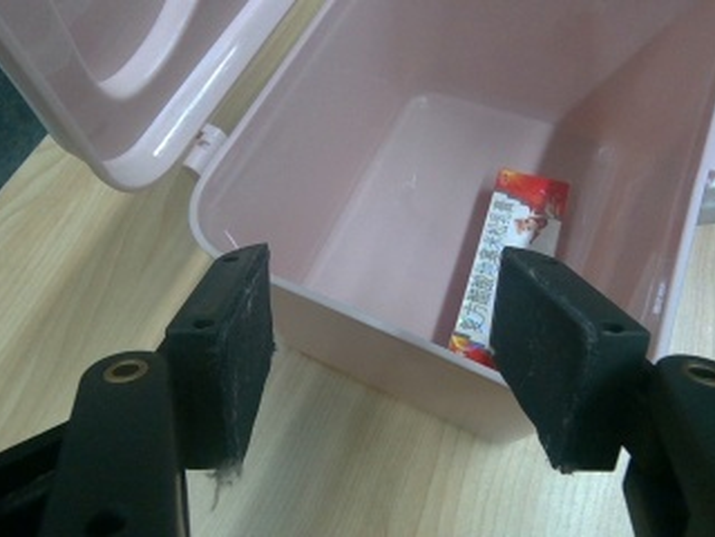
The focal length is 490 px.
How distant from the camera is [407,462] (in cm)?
24.7

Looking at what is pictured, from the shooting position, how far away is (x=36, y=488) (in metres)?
0.062

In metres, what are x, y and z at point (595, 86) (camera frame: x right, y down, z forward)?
(0.141, -0.108, 0.292)

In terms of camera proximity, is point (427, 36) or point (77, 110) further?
point (427, 36)

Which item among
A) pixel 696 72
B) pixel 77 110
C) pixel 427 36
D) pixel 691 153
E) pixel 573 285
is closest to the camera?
pixel 573 285

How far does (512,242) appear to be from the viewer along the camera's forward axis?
0.874ft

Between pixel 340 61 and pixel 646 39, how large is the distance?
160 mm

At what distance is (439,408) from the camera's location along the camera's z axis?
0.748ft

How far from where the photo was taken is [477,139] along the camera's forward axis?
32.9 cm

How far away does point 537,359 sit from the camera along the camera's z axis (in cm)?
8.8

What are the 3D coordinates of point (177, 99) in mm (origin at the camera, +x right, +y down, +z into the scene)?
(-67, -62, 177)

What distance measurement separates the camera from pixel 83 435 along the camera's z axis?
0.185ft

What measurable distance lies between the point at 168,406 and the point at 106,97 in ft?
0.390

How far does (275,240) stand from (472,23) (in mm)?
181

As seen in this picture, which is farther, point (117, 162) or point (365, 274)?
point (365, 274)

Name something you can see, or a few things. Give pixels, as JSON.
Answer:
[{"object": "red packet", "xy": [499, 238]}]

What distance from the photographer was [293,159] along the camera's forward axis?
22.8 centimetres
